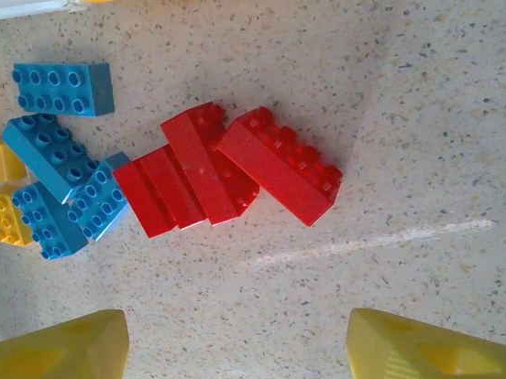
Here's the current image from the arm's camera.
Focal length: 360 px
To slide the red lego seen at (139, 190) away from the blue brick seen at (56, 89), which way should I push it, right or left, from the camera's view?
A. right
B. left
A.
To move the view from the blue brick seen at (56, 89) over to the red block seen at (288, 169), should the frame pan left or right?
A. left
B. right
B.
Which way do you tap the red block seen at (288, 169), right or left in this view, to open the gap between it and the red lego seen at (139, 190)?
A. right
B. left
A.
